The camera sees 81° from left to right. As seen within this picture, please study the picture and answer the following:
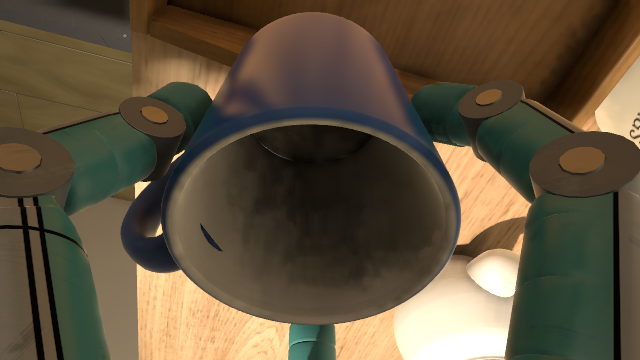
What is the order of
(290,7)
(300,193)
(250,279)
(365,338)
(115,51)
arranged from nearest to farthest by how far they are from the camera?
(250,279) < (300,193) < (290,7) < (365,338) < (115,51)

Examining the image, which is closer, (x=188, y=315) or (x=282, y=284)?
(x=282, y=284)

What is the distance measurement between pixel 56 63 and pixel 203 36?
4.016 ft

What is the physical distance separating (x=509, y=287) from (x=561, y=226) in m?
0.324

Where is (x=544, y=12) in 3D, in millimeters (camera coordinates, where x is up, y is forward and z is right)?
(113, 254, 152)

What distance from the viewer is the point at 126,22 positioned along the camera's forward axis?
84.2 cm

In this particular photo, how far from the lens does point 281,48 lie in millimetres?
116

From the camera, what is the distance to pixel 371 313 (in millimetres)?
121

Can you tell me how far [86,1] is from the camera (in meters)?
0.815

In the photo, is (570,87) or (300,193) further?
(570,87)

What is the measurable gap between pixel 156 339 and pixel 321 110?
550 millimetres

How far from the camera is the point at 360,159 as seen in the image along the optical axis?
0.593 feet

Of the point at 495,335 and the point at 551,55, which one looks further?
the point at 495,335

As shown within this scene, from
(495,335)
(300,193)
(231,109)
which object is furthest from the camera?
(495,335)

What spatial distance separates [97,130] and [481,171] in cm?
33.1

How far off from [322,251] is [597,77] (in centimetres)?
23.4

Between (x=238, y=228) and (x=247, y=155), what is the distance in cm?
4.2

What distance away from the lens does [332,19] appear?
0.145 metres

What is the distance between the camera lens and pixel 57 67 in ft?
3.824

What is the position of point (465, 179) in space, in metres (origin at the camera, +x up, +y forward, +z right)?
(0.000, 0.352, 0.136)

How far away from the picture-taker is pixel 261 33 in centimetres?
14.5

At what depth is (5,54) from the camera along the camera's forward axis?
1.140 meters

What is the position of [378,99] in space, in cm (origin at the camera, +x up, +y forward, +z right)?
(1.9, 9.1, 1.4)
